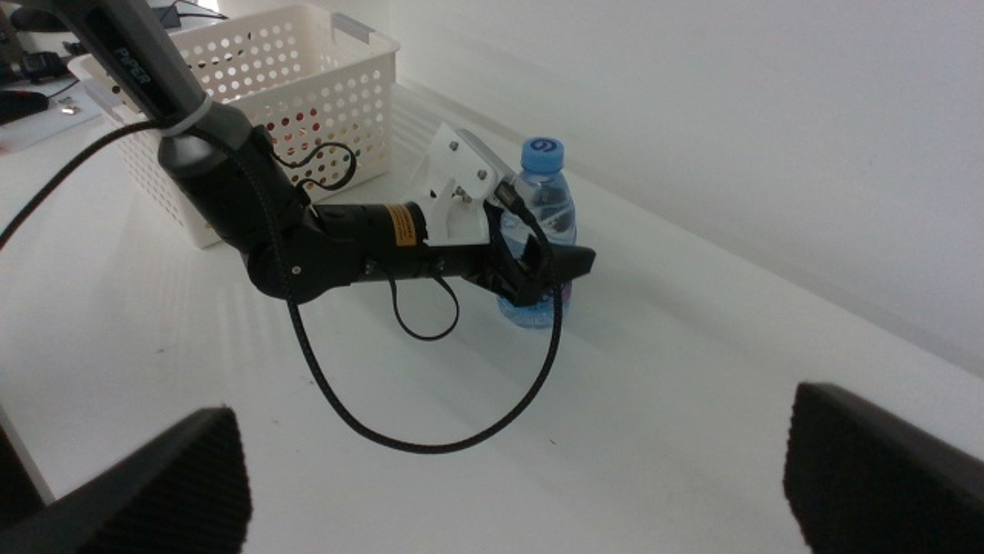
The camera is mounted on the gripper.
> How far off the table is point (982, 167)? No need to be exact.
approximately 0.16 m
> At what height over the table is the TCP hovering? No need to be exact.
approximately 0.33 m
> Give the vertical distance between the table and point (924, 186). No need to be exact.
approximately 0.12 m
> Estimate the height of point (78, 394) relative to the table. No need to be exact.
approximately 0.00 m
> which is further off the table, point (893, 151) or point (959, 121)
point (959, 121)
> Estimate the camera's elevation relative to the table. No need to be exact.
approximately 0.43 m
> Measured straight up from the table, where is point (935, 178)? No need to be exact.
approximately 0.13 m
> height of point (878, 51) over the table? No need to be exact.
approximately 0.22 m
